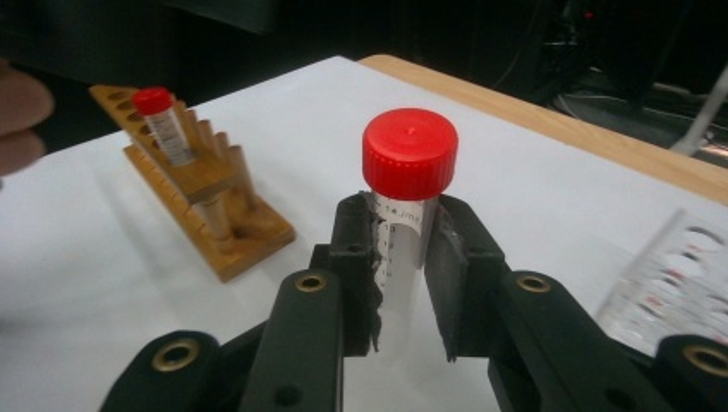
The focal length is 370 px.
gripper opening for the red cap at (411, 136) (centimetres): 1.7
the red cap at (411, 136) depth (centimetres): 7.0
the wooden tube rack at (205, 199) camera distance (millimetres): 232
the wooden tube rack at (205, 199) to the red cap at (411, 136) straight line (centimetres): 19.5
